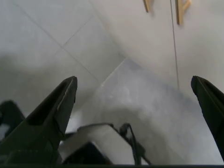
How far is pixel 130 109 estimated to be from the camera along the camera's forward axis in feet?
2.812

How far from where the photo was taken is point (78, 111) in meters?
1.022

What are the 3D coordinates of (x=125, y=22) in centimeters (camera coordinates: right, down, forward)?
(4.7, -21.6, 53.2)

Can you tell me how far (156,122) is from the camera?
0.767 m

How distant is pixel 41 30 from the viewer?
0.610 meters

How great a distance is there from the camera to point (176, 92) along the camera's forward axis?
79.0 centimetres

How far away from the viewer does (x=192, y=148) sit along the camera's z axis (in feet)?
2.136

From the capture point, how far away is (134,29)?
0.523m

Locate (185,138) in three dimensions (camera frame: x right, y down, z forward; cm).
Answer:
(34.1, 25.2, 68.0)

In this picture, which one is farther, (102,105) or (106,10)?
(102,105)

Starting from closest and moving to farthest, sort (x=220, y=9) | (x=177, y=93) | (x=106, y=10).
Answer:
1. (x=220, y=9)
2. (x=106, y=10)
3. (x=177, y=93)

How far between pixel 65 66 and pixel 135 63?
1.411ft

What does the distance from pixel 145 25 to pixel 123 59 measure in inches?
22.26

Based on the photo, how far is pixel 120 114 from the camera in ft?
2.864

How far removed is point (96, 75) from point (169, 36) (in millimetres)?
602

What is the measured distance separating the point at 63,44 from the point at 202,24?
1.874 feet

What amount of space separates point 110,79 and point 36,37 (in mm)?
504

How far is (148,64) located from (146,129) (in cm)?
33.7

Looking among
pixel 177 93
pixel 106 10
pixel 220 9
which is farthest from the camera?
pixel 177 93

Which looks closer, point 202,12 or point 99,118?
point 202,12

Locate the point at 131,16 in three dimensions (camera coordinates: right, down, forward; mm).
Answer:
(61, -210, 471)

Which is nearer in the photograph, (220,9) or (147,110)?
(220,9)

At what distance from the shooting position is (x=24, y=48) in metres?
0.610
